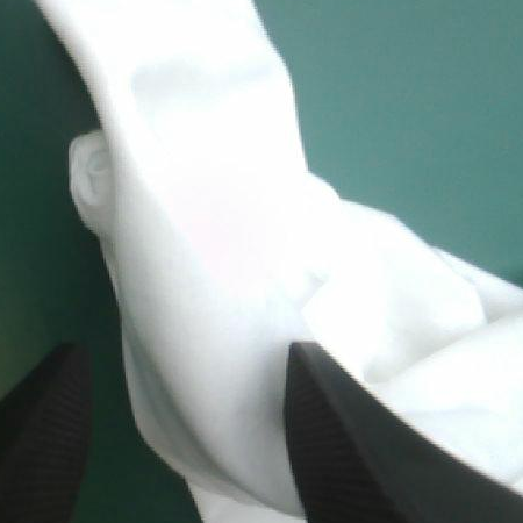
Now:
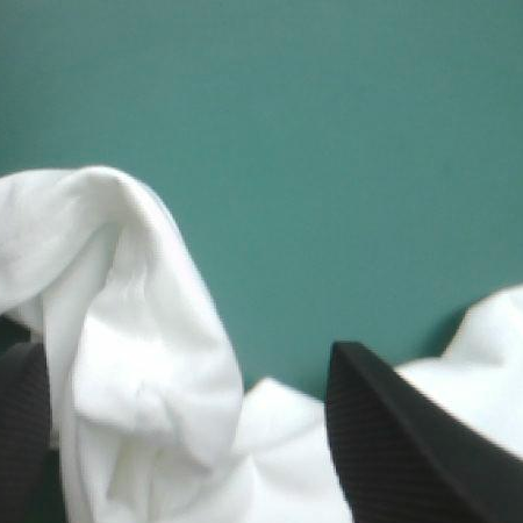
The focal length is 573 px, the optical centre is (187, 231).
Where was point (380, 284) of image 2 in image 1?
out of view
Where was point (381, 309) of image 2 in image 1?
out of view
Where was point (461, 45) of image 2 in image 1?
out of view
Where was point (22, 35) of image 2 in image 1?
out of view
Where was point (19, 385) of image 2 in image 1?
on the gripper
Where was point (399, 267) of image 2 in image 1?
out of view
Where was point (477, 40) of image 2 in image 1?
out of view
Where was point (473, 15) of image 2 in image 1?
out of view
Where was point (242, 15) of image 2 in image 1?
out of view
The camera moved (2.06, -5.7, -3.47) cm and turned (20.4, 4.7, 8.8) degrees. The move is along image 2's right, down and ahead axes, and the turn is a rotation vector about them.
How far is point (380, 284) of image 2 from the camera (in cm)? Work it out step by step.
Same point in image 1: out of view, so can't triangulate
Depth by eye: about 24.1 cm
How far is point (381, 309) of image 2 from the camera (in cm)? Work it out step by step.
Same point in image 1: out of view, so can't triangulate
Depth by eye: about 23.8 cm
